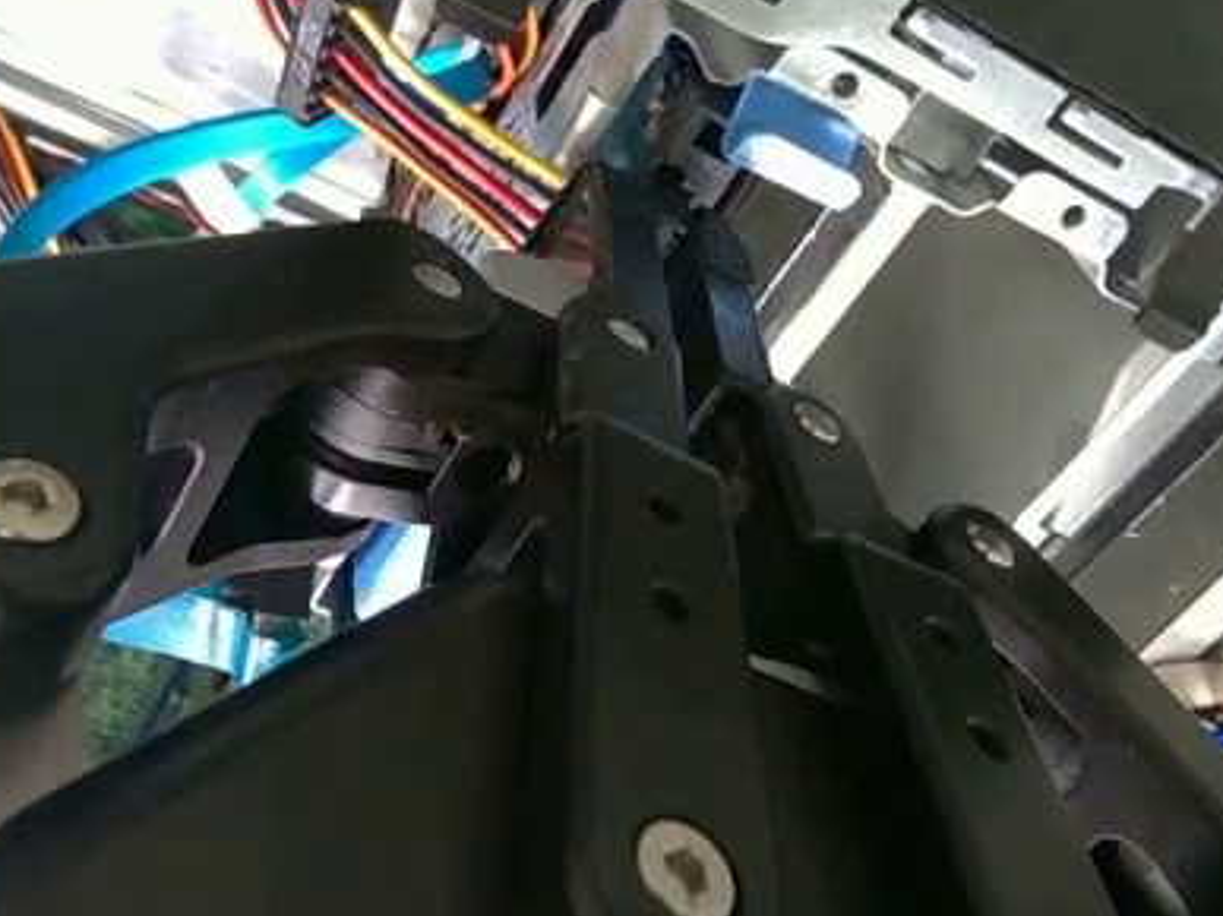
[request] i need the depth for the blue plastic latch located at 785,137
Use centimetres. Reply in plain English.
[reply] Its depth is about 14 centimetres.
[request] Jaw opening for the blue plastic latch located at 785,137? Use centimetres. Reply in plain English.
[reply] Maybe 1 centimetre.
